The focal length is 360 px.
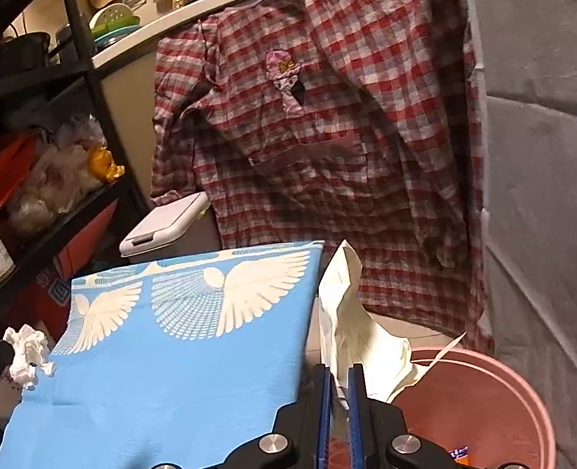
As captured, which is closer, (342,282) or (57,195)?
(342,282)

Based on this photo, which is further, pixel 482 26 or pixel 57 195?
pixel 57 195

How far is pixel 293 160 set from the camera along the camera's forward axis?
75.1 cm

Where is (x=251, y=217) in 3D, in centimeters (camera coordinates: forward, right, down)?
(93.6, -9.9, -4.5)

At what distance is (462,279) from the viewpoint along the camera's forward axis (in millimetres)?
588

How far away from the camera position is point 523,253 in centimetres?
29.8

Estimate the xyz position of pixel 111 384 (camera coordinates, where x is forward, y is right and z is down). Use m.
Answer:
(0.396, -0.241, 0.184)

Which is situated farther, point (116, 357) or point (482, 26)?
point (116, 357)

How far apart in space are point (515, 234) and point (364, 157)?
34.5 centimetres

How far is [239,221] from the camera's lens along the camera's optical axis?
932 mm

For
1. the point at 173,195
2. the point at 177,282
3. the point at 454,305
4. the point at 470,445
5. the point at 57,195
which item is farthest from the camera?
the point at 173,195

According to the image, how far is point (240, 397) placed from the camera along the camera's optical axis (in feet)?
1.04

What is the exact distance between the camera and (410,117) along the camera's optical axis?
1.424 ft

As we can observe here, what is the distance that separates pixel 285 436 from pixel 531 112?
1.003ft

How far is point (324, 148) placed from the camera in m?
0.67

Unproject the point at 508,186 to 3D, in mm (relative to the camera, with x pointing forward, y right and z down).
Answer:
(321, 228, -60)

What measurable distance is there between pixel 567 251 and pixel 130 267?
0.65m

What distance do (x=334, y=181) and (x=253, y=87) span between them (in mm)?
282

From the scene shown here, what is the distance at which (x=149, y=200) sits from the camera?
99.5 cm

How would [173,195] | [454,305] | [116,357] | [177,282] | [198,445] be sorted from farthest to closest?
[173,195]
[454,305]
[177,282]
[116,357]
[198,445]

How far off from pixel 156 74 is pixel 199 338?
68.4cm

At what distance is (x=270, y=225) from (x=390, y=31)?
24.23 inches

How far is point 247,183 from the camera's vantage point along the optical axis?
90.5 centimetres
